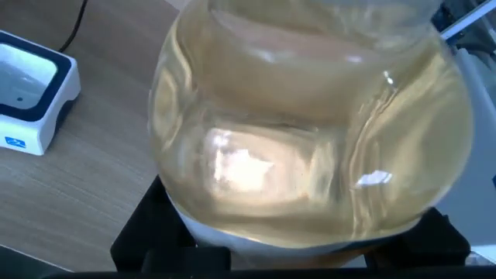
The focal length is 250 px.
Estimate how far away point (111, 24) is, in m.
0.45
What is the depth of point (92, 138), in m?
0.35
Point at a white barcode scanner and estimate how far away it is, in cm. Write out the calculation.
Pixel: (40, 85)
Edges: (40, 46), (40, 155)
Size in pixels = 155 - 46 = 109 px
Physical size ≈ 13.4 cm
Distance = focal length × physical size / size in pixels = 250 × 13.4 / 109 = 30.7 cm
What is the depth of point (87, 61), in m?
0.39
